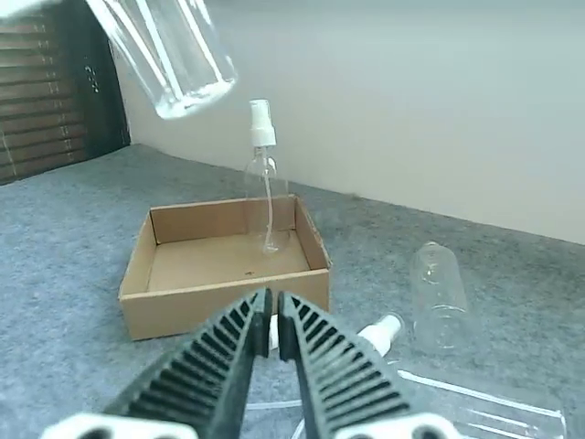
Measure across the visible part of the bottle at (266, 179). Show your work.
Actual size ≈ 14.6 cm
Edges: (264, 99), (269, 253)
Apparent size = √((269 - 264)² + (253 - 99)²) = 154 px
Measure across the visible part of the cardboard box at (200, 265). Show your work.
Actual size ≈ 15.6 cm
Edges: (124, 276), (324, 249)
Apparent size = √((324 - 124)² + (276 - 249)²) = 202 px
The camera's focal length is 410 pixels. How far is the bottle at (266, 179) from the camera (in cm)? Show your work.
Depth = focal length × actual size / apparent size = 410 × 14.6 / 154 = 38.9 cm
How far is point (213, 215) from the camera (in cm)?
42.4
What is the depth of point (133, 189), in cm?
56.1
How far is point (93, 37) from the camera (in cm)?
64.9
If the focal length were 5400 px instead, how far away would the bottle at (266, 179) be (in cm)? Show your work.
Depth = focal length × actual size / apparent size = 5400 × 14.6 / 154 = 511.9 cm
